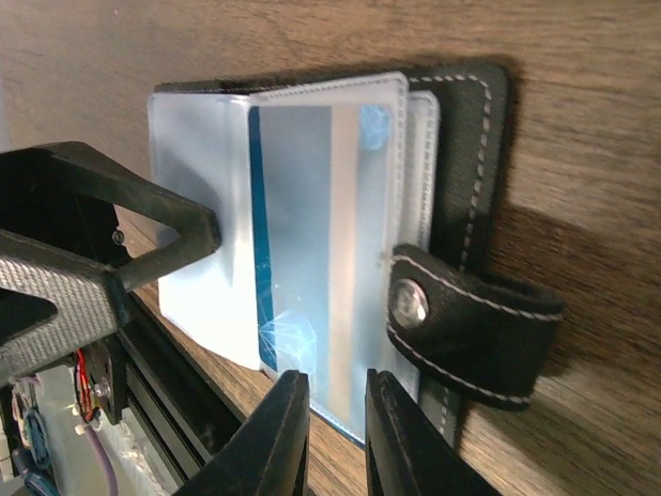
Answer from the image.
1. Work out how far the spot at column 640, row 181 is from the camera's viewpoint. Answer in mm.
67 millimetres
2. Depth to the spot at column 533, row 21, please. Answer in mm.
75 millimetres
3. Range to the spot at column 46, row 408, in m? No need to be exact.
0.61 metres
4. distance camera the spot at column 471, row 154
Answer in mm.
85 millimetres
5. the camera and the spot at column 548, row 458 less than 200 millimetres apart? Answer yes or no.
yes
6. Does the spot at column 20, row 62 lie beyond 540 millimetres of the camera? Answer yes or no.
no
